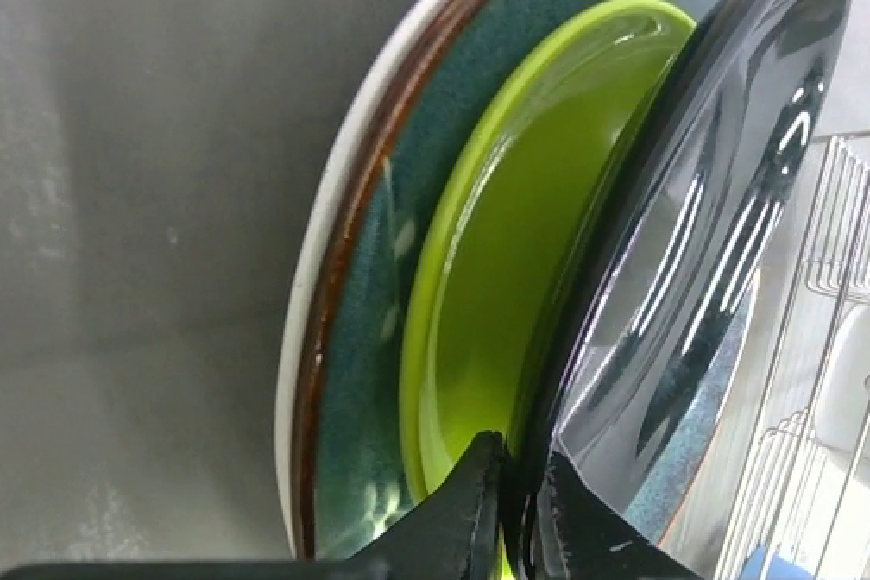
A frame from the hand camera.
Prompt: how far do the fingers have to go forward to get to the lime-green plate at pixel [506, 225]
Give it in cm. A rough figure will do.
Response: 4 cm.

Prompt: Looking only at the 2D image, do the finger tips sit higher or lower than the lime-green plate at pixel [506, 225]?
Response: Lower.

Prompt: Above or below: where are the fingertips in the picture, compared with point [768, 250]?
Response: Below.

